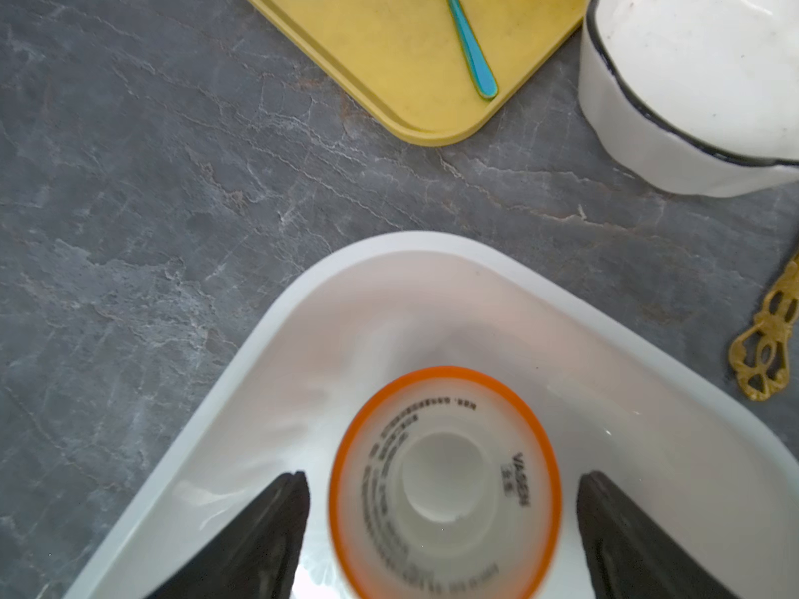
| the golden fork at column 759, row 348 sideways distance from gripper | right: 0.142m |
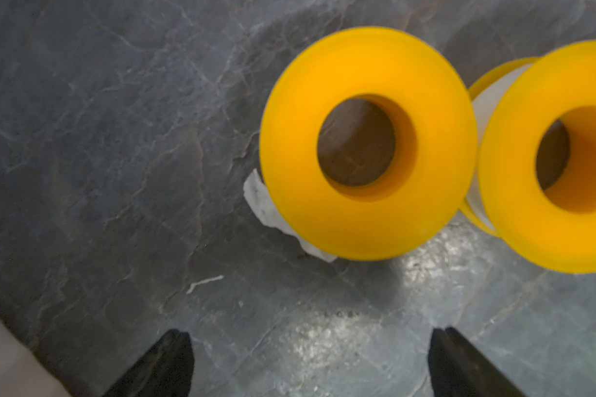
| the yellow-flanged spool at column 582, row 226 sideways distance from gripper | right: 0.074m |
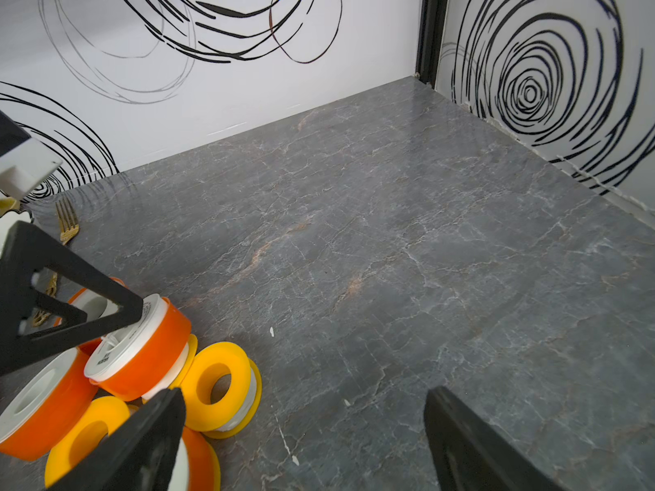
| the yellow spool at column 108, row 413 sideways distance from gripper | left: 0.146m |
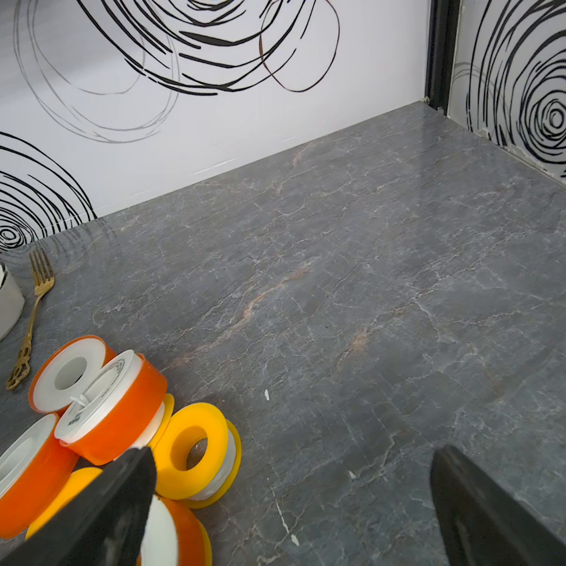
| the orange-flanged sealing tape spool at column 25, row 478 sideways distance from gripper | left: 0.172m |
